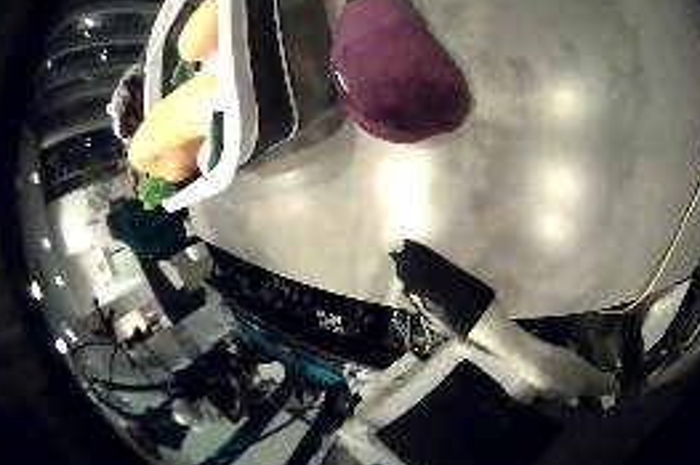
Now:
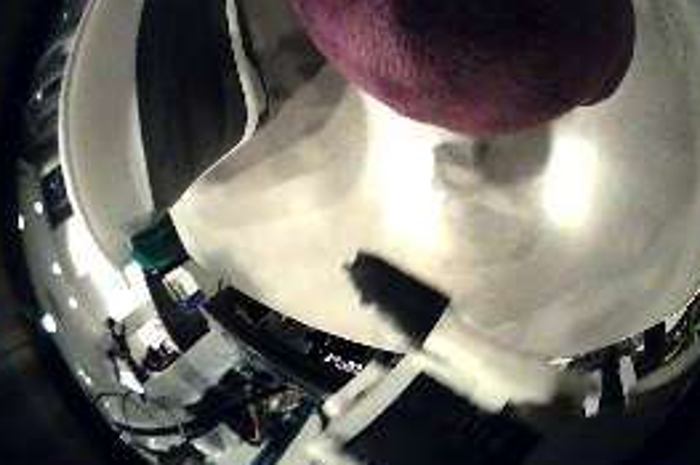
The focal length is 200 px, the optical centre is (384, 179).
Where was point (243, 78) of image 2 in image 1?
[294, 104]
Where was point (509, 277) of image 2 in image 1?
[434, 227]
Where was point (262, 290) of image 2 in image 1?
[268, 254]
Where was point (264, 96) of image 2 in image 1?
[300, 114]
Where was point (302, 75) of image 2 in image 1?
[325, 105]
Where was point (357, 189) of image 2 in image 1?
[350, 170]
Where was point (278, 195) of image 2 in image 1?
[300, 174]
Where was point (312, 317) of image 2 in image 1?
[307, 272]
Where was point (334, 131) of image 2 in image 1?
[340, 137]
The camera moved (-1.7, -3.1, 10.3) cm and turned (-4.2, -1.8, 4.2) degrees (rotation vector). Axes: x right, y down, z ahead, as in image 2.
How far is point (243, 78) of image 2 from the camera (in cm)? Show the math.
In image 1: (294, 104)
Lens distortion: too large to triangulate
Depth ≈ 9.2 cm
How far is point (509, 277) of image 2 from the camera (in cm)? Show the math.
In image 1: (434, 227)
Lens distortion: too large to triangulate
Depth ≈ 10.6 cm
